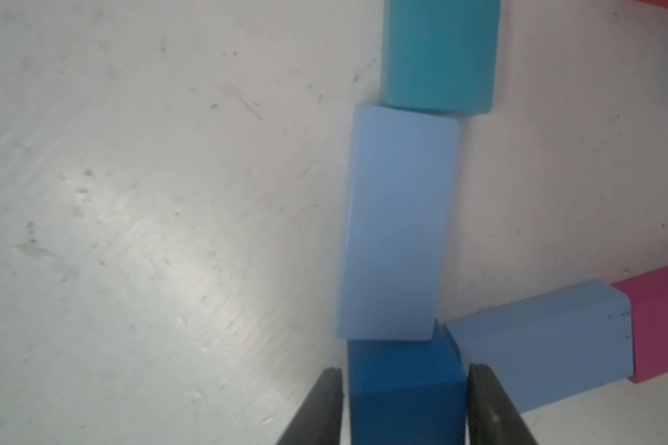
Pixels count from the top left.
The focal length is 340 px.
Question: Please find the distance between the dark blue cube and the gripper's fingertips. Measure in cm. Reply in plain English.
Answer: The gap is 1.7 cm.

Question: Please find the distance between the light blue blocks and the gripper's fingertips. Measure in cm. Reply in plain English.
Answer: The gap is 4.1 cm.

